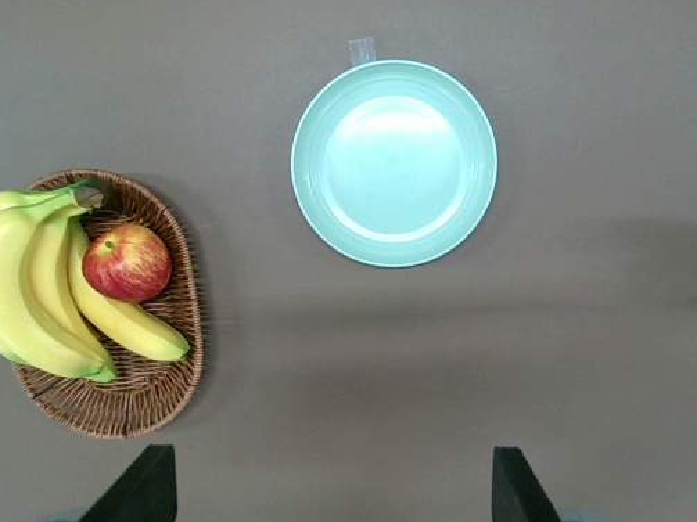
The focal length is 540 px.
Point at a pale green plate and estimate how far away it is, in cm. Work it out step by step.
Pixel: (394, 162)
Endpoints: (347, 257), (440, 71)
Apparent size = √((440 - 347)² + (257 - 71)²) = 208 px
Real size ≈ 19.8 cm
Distance = focal length · real size / apparent size = 540 · 19.8 / 208 = 51.4 cm
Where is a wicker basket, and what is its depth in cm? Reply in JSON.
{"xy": [132, 406], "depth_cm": 57.3}
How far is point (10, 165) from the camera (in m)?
0.556
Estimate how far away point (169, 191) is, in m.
0.553
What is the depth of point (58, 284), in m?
0.498
